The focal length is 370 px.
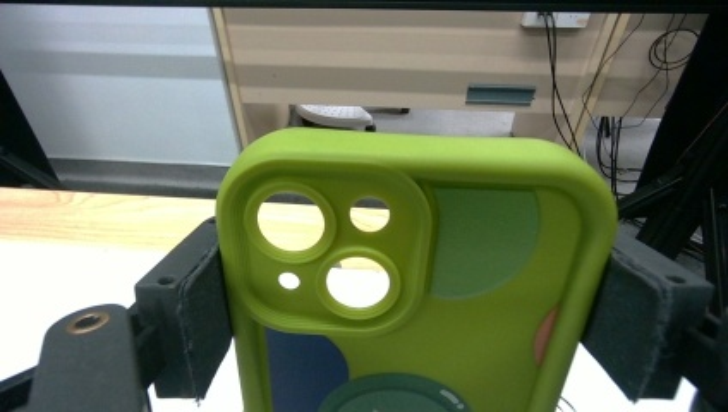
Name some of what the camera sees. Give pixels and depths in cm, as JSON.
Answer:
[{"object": "green phone case", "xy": [411, 284], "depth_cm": 7.0}]

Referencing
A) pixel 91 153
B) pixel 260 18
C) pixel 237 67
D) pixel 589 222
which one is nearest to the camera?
pixel 589 222

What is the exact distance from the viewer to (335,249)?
68 mm

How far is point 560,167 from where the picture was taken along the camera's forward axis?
0.056 m

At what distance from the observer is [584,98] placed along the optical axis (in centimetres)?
118.4

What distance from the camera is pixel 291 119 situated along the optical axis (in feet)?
6.277

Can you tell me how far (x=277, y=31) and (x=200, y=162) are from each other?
0.605 meters

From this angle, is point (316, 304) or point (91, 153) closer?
point (316, 304)

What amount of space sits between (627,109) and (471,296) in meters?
1.426

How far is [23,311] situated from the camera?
23.1 centimetres

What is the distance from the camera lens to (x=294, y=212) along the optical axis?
344mm

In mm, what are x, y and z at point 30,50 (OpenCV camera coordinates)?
(-1120, -522, 1248)

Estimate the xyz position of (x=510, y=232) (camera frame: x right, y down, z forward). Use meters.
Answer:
(0.026, 0.005, 0.065)

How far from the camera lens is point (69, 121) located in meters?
1.391

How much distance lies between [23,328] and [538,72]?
1291 millimetres

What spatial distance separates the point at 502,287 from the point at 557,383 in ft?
0.080

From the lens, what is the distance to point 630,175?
1476mm
